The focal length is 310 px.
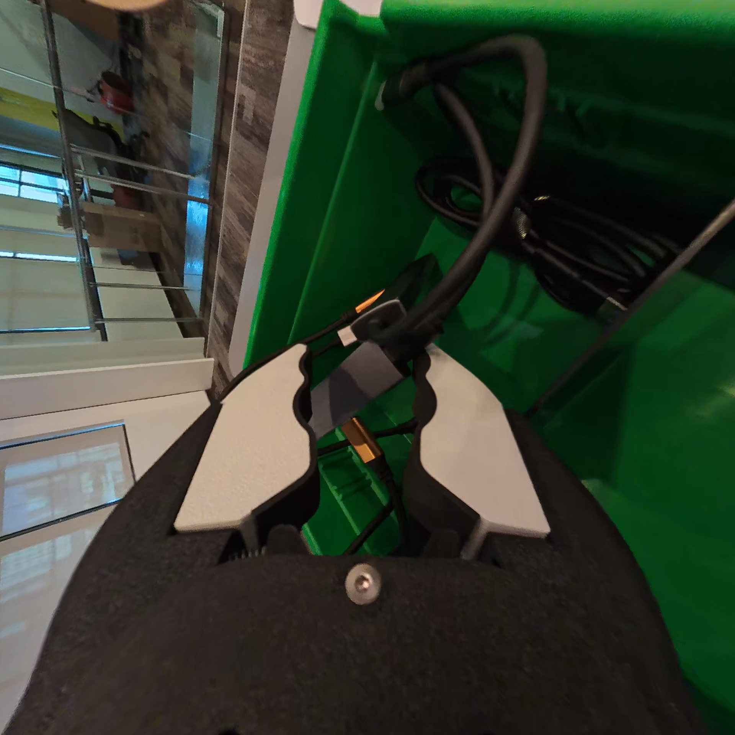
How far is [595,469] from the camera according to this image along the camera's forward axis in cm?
15.3

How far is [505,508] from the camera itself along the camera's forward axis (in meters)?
0.07

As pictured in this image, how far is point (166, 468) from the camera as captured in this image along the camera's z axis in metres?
0.07

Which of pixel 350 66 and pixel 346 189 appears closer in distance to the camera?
pixel 350 66

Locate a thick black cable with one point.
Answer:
(513,191)

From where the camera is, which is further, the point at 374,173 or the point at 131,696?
the point at 374,173

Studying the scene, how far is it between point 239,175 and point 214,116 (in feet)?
1.80

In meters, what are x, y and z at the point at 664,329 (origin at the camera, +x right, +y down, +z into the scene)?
(0.124, -0.016, 0.129)

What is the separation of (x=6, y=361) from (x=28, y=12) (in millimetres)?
4101

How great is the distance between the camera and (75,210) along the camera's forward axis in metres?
2.26

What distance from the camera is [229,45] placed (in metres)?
2.02

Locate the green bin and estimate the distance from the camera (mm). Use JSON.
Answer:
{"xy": [656, 437], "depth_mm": 134}

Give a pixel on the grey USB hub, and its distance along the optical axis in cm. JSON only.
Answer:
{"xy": [350, 391], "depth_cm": 12.7}

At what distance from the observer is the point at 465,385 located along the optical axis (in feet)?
0.33

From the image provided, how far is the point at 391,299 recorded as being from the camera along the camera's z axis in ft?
0.35

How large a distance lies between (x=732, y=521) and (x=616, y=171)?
0.14m

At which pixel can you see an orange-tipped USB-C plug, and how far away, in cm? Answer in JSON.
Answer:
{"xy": [361, 439], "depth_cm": 14.0}

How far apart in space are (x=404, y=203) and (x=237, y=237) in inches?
97.17

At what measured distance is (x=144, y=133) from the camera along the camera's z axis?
4123mm

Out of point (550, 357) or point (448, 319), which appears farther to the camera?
point (448, 319)

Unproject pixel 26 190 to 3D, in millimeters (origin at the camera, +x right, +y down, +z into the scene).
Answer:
(-5119, -2667, 4636)
